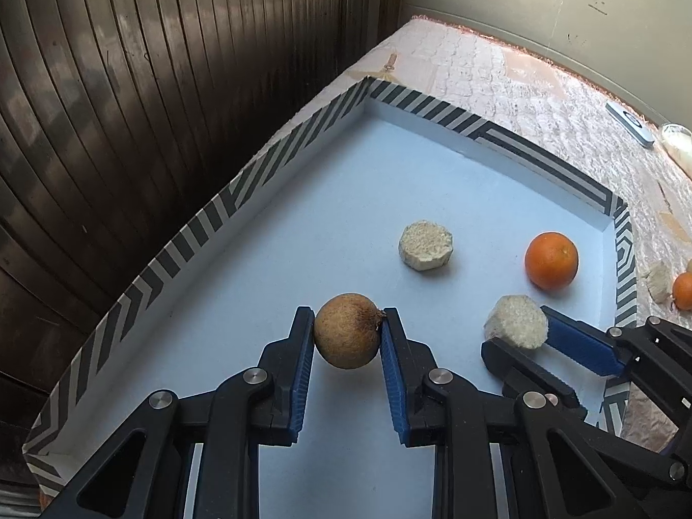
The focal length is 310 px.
Scanning the photo bottom row first and moving up, which gets encountered earlier, the pale rough chunk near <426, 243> or the brown round fruit near <347, 323>?
Answer:
the brown round fruit
If a background remover erased everything farther away than the nearer of the brown round fruit near <347, 323> and the pale rough chunk, would the brown round fruit near <347, 323> be erased?
Answer:
no
